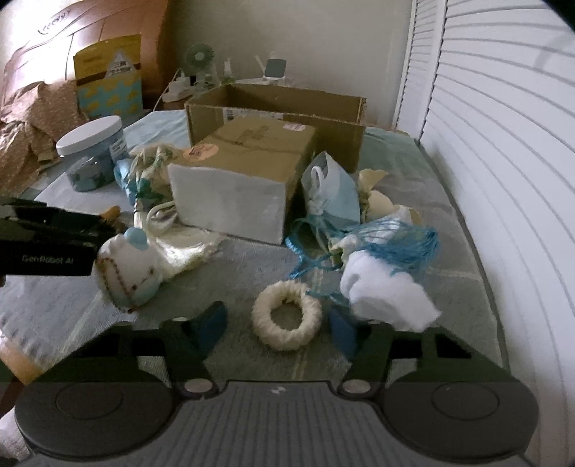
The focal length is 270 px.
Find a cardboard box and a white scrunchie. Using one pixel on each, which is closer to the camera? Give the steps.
Cardboard box: at (236, 184), depth ≈ 18.3 cm
White scrunchie: at (280, 339), depth ≈ 14.3 cm
Compare the depths: 14.3 < 18.3
Answer: white scrunchie
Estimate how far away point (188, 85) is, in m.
0.794
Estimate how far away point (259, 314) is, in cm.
15.4
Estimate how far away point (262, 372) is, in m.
0.138
